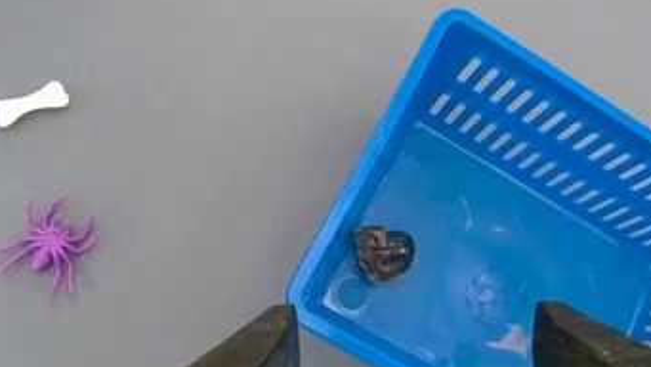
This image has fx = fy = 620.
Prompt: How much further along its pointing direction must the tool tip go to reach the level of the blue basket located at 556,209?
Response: About 150 mm along the axis.

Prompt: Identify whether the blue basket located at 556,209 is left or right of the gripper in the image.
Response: Right, I think.

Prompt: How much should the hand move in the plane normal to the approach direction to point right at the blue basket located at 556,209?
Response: The gripper should go 72 mm to the right and 23 mm down.

